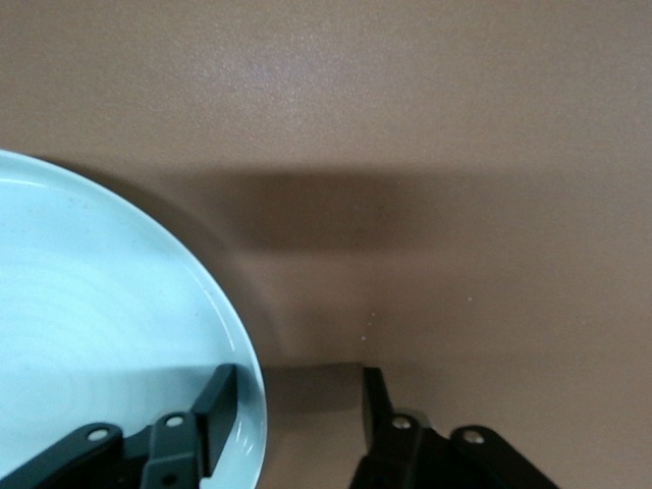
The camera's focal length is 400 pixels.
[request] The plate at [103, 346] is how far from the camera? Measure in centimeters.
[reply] roughly 15.0 cm
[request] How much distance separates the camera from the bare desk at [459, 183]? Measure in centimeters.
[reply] roughly 14.1 cm
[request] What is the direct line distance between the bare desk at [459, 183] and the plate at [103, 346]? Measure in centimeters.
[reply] roughly 14.7 cm
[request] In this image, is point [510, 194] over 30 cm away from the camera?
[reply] no
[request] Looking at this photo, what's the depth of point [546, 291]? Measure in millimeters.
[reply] roughly 153 mm
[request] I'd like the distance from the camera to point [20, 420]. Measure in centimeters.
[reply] roughly 15.7 cm
